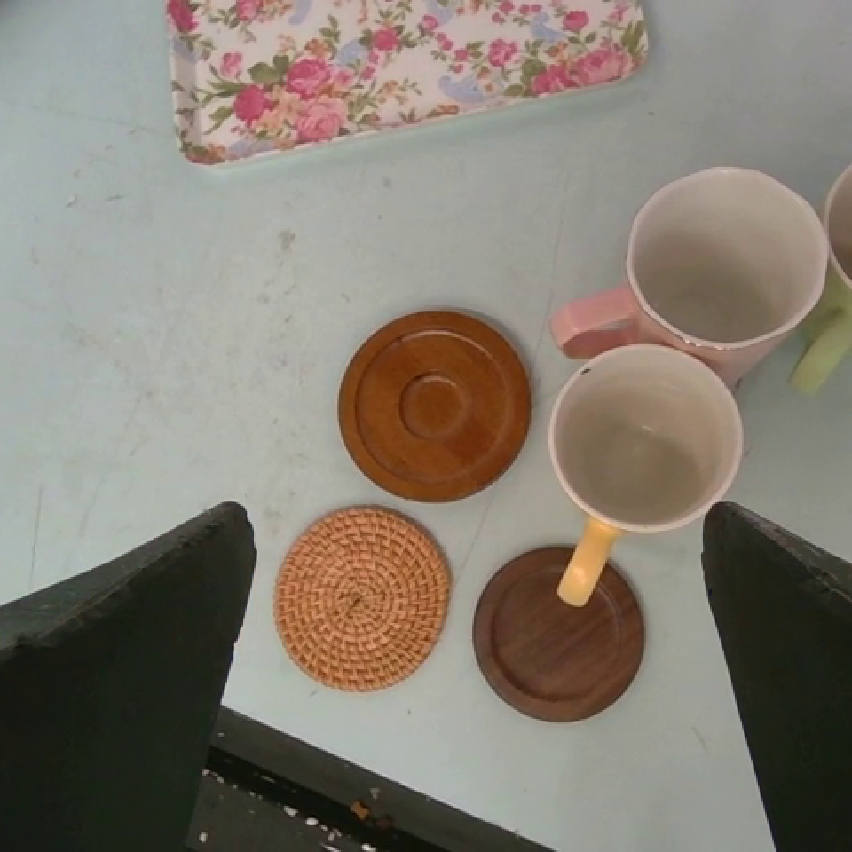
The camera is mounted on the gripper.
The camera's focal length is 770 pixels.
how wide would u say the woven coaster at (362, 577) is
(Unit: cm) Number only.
9.5
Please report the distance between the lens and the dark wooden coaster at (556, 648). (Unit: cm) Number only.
40.2
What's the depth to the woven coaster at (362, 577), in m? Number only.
0.421
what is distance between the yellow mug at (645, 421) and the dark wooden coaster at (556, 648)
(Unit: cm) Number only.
12.8
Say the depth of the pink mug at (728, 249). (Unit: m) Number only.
0.358
